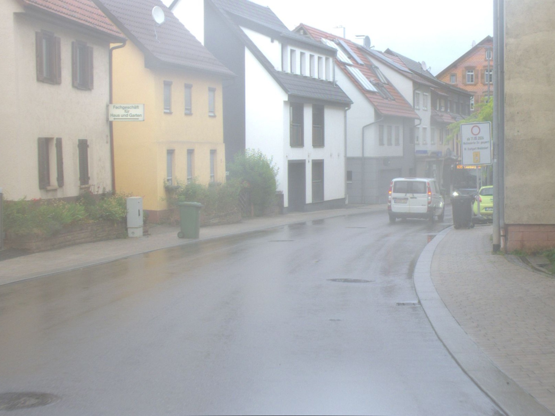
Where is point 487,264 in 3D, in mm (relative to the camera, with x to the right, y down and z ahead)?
(4116, 1105, 23260)

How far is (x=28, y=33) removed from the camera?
28.3m

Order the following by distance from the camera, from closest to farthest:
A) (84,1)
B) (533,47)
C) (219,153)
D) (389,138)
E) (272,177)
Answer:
(533,47) < (84,1) < (219,153) < (272,177) < (389,138)

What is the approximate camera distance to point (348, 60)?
75.3m

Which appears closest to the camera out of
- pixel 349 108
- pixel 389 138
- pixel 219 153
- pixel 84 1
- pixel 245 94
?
pixel 84 1

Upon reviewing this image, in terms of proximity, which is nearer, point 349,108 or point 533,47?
point 533,47

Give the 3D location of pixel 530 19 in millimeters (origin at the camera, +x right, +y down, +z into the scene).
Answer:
(5512, -4077, 25913)

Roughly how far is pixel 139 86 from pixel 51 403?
1323 inches

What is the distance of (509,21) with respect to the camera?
1041 inches

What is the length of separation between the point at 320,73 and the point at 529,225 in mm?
37550

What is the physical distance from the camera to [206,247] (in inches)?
1370

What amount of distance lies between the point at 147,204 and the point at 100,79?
147 inches

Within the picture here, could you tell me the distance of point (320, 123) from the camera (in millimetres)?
60219

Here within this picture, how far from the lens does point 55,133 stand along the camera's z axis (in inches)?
1183

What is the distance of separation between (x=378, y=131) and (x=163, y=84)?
3494 cm

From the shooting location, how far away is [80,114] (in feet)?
105

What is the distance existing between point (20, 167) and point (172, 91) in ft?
46.4

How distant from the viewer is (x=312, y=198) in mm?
59756

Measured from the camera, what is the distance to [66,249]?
27773 millimetres

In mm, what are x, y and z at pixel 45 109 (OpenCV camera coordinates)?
(-5744, -2431, 29442)

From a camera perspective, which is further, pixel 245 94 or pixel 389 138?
pixel 389 138

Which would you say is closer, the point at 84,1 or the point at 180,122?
the point at 84,1

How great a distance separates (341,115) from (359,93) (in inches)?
427
